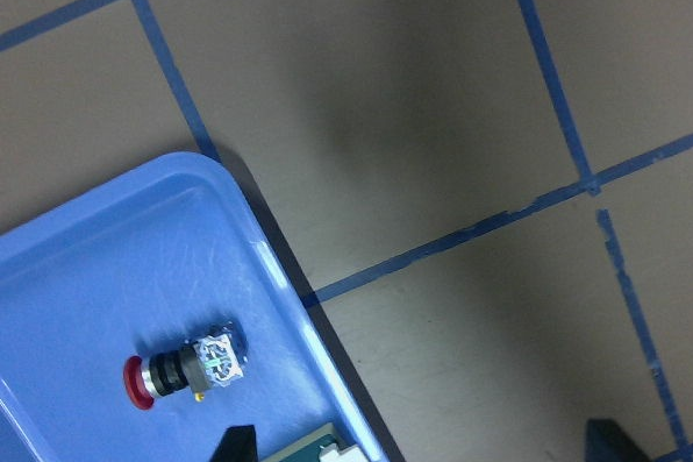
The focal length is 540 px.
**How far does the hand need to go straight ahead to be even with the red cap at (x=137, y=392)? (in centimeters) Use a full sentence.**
In the gripper's forward direction, the gap from the tips to the red cap at (x=137, y=392) measures 19.8 centimeters.

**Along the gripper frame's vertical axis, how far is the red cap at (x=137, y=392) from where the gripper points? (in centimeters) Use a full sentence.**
In the gripper's own frame, the vertical correction needed to align with the red cap at (x=137, y=392) is 6.9 centimeters down.

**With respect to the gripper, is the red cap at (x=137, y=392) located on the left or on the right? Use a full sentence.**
To reach the red cap at (x=137, y=392), the hand has to go left.

